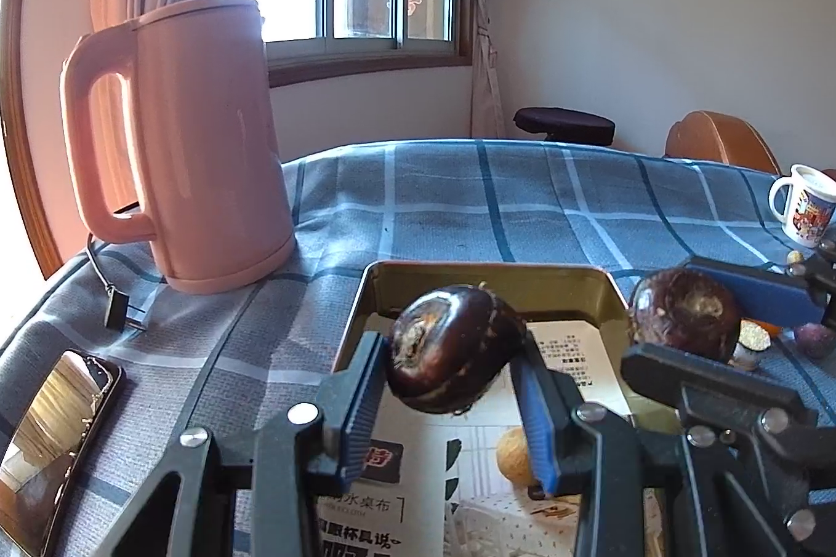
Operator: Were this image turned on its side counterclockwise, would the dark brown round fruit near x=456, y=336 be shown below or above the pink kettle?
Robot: above
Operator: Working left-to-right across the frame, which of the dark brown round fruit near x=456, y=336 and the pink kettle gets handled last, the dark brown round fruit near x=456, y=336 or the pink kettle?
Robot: the dark brown round fruit
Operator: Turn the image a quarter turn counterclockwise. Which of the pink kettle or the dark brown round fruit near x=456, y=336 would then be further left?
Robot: the pink kettle
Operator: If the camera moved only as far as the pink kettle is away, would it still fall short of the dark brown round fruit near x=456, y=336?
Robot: no
